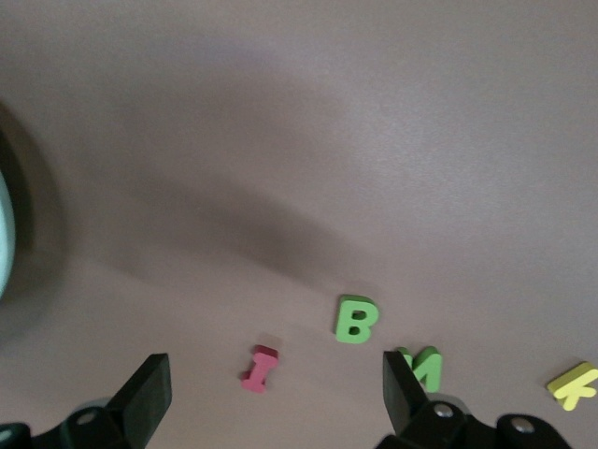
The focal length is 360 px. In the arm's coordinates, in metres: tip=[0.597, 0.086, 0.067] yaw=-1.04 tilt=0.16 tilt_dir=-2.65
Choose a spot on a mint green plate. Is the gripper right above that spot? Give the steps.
Mint green plate: pixel (7, 219)
Spot straight below the gripper: (283, 287)
Offset right in the image ≈ -0.149 m
Offset up in the image ≈ 0.054 m
Image right, in the arm's axes = (cos(yaw), sin(yaw)) = (cos(-1.04), sin(-1.04)) = (0.506, -0.862)
Image up, in the arm's axes = (-sin(yaw), cos(yaw)) = (0.862, 0.506)
Move = offset right · image right + offset up · image up = -0.149 · (0.506, -0.862) + 0.054 · (0.862, 0.506) = (-0.029, 0.156) m
New position = tip + move = (0.597, 0.086) + (-0.029, 0.156) = (0.568, 0.242) m
Distance to move = √((-0.029)² + 0.156²) = 0.159 m
Lined up (within 0.02 m)? 0.159 ≥ 0.02, so no
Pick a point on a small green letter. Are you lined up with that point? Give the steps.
Small green letter: pixel (358, 311)
Spot straight below the gripper: (283, 287)
Offset right in the image ≈ 0.049 m
Offset up in the image ≈ -0.019 m
Image right, in the arm's axes = (cos(yaw), sin(yaw)) = (cos(-1.04), sin(-1.04)) = (0.506, -0.862)
Image up, in the arm's axes = (-sin(yaw), cos(yaw)) = (0.862, 0.506)
Move = offset right · image right + offset up · image up = 0.049 · (0.506, -0.862) + (-0.019) · (0.862, 0.506) = (0.008, -0.052) m
New position = tip + move = (0.597, 0.086) + (0.008, -0.052) = (0.605, 0.034) m
Distance to move = √(0.008² + (-0.052)²) = 0.053 m
Lined up (within 0.02 m)? 0.053 ≥ 0.02, so no
